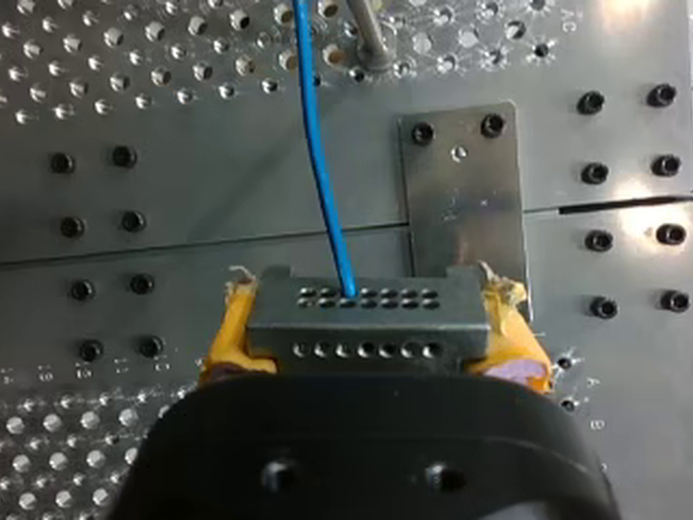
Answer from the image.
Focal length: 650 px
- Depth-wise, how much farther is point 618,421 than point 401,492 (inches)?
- 9.6 inches
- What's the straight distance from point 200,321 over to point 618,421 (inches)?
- 8.3 inches
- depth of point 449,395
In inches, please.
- 3.3 inches
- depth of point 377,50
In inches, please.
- 12.1 inches
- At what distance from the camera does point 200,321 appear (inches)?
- 12.7 inches
